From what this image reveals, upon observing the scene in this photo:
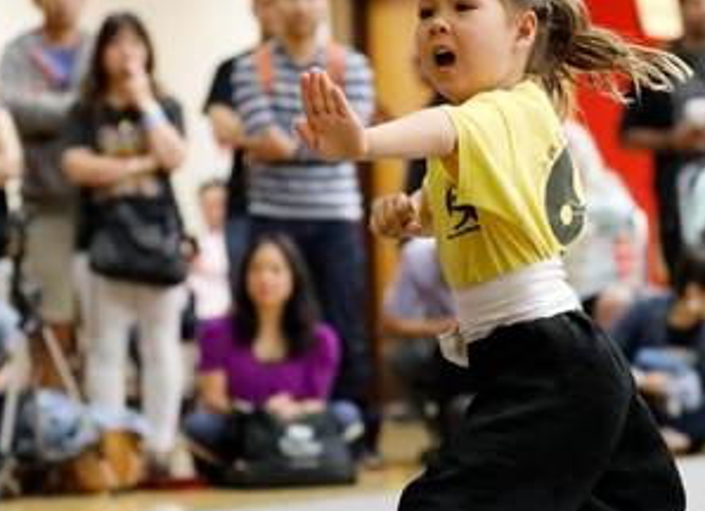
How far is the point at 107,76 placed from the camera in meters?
12.5

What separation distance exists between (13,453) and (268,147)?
1473 mm

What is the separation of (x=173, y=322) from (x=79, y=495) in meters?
0.89

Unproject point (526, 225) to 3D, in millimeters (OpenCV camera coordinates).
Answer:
(227, -39, 4852)

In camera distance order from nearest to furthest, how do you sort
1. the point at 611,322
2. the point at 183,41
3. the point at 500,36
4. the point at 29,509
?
1. the point at 500,36
2. the point at 29,509
3. the point at 611,322
4. the point at 183,41

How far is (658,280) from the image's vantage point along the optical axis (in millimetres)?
17487

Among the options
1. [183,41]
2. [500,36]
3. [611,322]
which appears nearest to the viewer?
[500,36]

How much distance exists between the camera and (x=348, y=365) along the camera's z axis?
511 inches

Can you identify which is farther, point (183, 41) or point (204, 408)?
point (183, 41)

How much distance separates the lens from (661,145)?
587 inches

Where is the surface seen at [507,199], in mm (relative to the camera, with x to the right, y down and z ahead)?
(200, -72, 4805)

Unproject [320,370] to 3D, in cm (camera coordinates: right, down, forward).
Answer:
(-11, 39, 1250)

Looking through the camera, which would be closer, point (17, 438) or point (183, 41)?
point (17, 438)

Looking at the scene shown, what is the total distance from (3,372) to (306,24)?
1.64m

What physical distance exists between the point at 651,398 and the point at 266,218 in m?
1.70

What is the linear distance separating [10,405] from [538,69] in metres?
6.72

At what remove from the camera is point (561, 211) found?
499 centimetres

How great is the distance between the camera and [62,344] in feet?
43.8

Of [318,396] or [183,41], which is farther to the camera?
[183,41]

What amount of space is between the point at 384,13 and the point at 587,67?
15.4 meters

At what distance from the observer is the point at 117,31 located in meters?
12.3

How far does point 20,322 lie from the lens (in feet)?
38.9

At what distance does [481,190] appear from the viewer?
4.79 m
